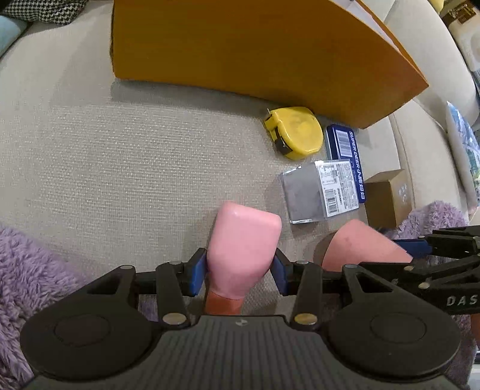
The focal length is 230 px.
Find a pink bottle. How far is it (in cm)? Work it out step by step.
Location: (245, 235)
Endpoints: (207, 254), (267, 270)
Apparent size = √((267 - 207)² + (270 - 254)²) = 62 px
Physical size ≈ 3.6 cm
Depth = focal length × physical size / apparent size = 230 × 3.6 / 62 = 13.4 cm
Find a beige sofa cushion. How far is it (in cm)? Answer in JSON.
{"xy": [422, 144], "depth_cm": 36.9}
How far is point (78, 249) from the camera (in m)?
0.12
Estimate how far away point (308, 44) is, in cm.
12.9
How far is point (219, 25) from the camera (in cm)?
11.3
